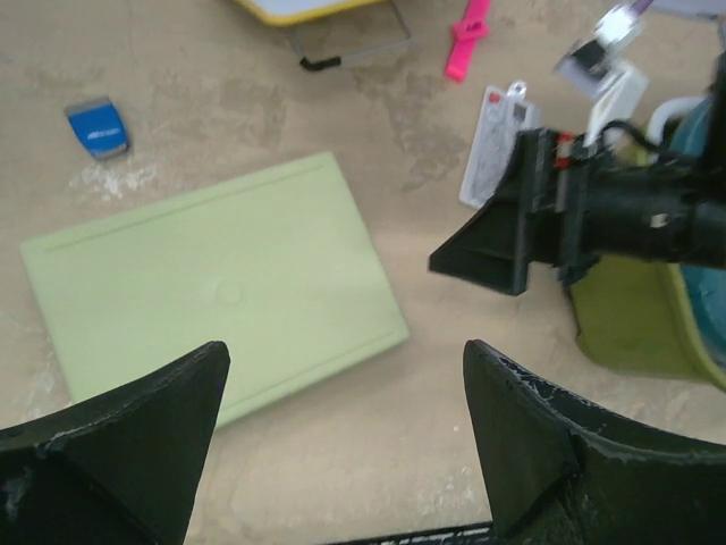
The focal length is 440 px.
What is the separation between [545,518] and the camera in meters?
0.08

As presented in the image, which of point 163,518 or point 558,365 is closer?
point 163,518

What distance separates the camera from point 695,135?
14.53 inches

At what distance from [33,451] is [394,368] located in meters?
0.42

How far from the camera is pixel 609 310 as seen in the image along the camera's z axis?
0.46 metres

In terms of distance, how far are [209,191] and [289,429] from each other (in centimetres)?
23.8

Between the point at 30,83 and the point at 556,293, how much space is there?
616 mm

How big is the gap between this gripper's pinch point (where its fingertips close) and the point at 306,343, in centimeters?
23.0

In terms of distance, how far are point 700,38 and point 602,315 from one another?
56.4cm

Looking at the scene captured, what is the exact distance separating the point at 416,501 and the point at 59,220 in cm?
44.8

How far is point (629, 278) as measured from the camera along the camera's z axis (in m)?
0.43

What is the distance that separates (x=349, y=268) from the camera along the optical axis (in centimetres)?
39.4

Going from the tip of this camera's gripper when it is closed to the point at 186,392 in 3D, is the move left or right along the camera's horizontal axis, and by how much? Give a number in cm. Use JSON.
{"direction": "left", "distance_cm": 3.9}

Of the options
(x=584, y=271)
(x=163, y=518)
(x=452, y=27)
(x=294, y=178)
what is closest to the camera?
(x=163, y=518)

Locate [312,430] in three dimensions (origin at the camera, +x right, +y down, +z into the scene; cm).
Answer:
(-5.6, 15.3, 43.8)

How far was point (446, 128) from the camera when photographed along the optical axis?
548 millimetres

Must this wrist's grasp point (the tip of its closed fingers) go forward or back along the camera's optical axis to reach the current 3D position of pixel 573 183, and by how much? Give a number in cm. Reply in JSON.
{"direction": "forward", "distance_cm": 11.8}

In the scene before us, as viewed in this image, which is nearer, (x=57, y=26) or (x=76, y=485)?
(x=76, y=485)

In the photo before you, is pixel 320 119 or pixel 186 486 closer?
pixel 186 486

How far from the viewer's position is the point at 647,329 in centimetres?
42.0

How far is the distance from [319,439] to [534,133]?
34.0 centimetres

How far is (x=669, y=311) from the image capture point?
389 millimetres

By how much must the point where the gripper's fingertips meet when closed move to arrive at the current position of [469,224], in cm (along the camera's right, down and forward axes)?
(7.6, -6.0, 15.0)

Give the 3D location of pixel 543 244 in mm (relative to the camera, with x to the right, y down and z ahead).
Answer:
(120, -22, 302)

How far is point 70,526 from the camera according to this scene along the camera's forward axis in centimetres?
6.9

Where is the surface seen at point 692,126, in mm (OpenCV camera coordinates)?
(276, -128, 371)

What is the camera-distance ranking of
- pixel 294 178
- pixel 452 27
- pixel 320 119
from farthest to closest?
pixel 452 27 > pixel 320 119 > pixel 294 178
